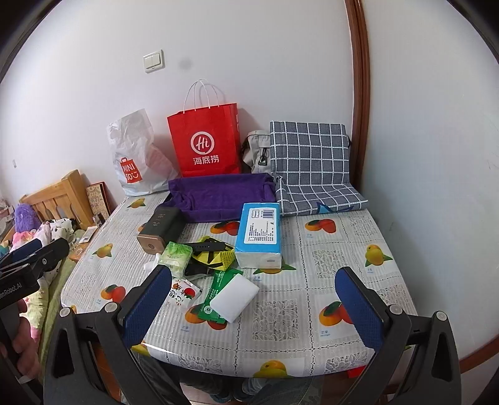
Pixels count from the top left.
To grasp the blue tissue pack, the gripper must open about 0.087 m.
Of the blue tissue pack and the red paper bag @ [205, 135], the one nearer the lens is the blue tissue pack.
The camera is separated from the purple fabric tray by 0.607 m.
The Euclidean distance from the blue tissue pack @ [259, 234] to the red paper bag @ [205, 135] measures 0.407 m.
